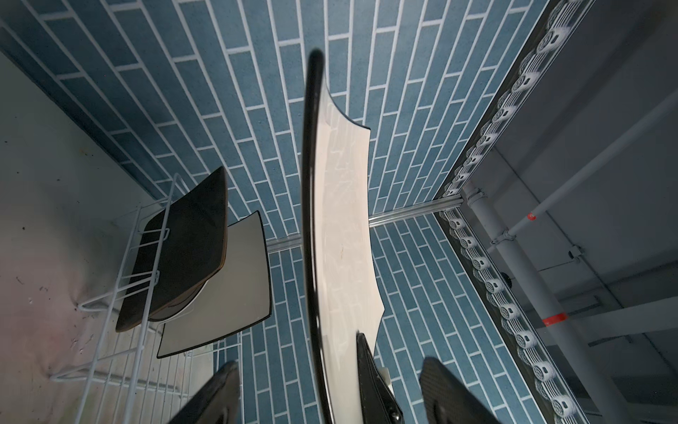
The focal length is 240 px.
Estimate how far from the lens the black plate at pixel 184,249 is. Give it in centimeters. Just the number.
33.8
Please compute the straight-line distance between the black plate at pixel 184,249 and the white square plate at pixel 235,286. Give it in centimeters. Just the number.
11.9
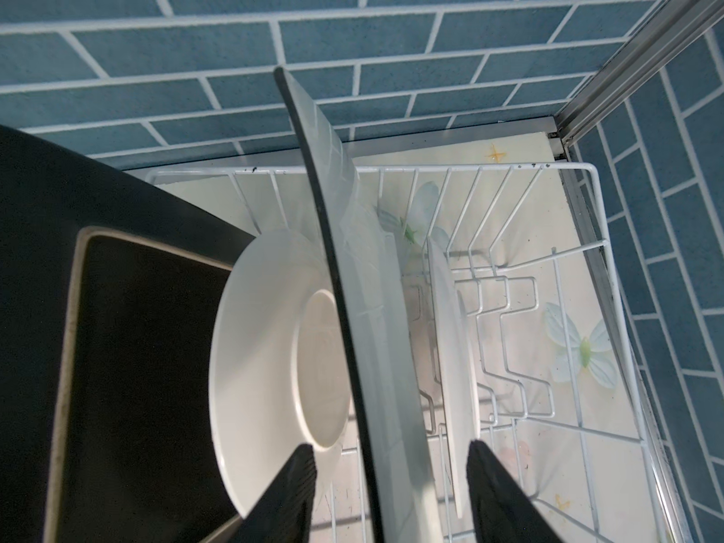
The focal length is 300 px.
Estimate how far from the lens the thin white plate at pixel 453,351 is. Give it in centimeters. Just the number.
15.7
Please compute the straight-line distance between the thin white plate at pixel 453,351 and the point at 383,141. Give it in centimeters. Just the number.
28.7
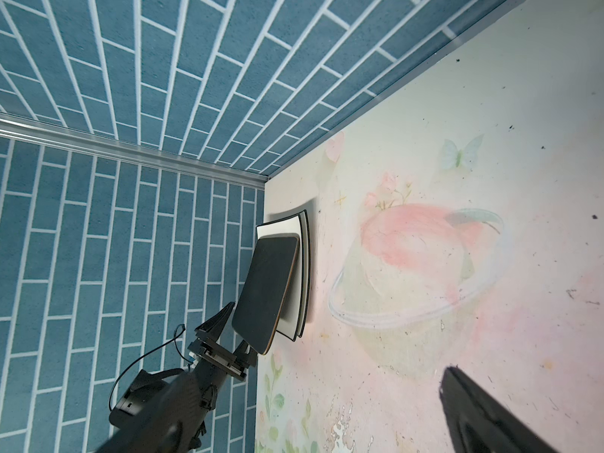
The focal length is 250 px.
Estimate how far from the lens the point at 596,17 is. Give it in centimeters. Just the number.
18.8
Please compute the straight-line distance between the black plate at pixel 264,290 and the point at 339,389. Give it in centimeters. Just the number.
21.6
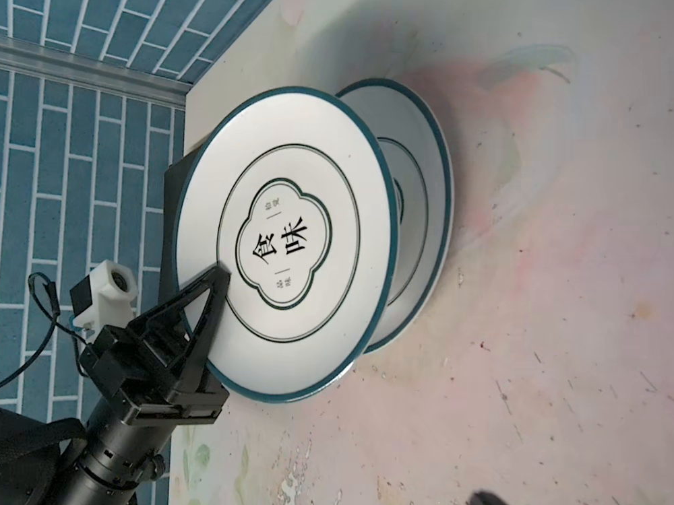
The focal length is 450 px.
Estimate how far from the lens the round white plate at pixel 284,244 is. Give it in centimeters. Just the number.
27.7
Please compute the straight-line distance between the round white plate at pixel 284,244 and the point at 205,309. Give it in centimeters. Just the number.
6.9
